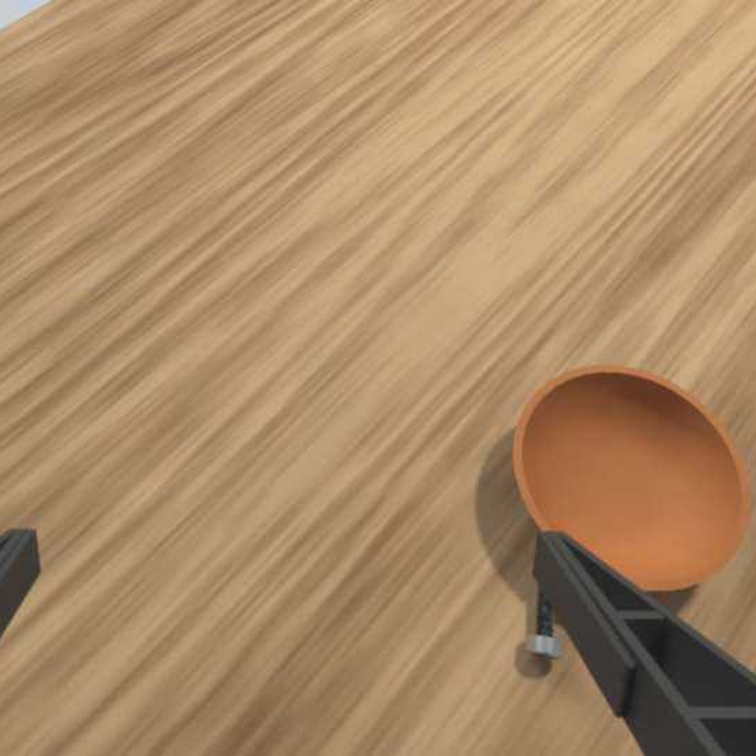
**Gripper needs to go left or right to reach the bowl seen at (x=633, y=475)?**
That's right.

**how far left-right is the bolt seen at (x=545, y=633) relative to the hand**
3.3 inches to the right to line up with the bolt seen at (x=545, y=633).

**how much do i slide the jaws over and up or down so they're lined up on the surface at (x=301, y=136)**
Adjust 0.2 inches to the right and 3.0 inches up.

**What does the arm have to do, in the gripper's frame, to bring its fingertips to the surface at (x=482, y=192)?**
To get to the surface at (x=482, y=192): 3.5 inches to the right, 2.0 inches up and 8.6 inches forward.

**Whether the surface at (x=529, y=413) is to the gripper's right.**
Yes

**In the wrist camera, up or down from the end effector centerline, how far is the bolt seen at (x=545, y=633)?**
Looks like 3.2 inches down.

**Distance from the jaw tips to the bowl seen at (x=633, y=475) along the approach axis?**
4.8 inches.

